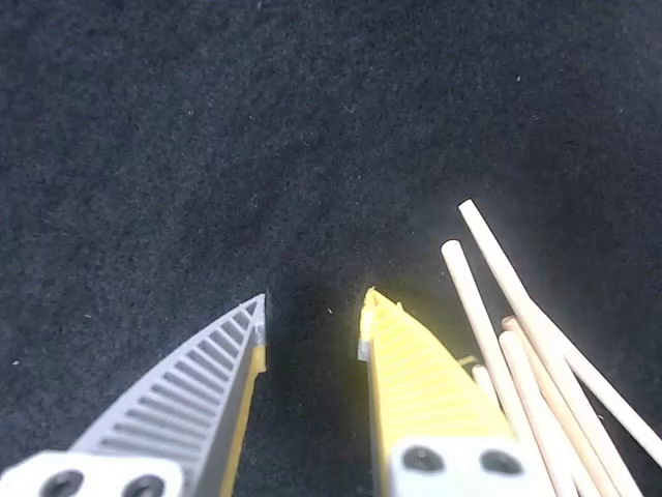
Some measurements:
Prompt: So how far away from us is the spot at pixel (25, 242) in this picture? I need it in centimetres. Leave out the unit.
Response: 13

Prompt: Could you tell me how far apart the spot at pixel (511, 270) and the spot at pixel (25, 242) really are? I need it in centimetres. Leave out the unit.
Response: 14

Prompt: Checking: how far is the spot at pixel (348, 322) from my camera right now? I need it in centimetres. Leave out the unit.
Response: 14

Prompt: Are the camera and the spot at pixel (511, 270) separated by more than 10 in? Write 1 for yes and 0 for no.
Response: 0

